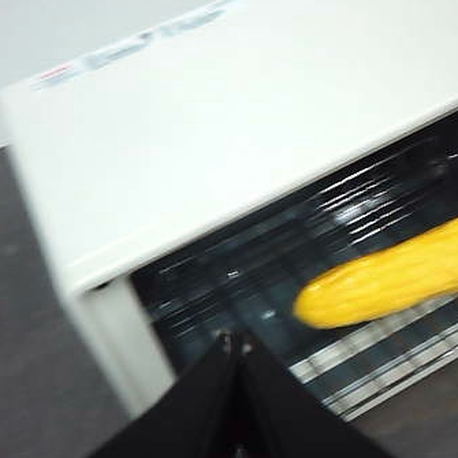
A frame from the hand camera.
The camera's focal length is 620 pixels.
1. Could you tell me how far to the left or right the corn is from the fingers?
Right 9.5 cm
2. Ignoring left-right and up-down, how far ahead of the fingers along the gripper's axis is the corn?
20.6 cm
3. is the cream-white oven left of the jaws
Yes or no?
No
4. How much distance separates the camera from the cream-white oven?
34.2 cm
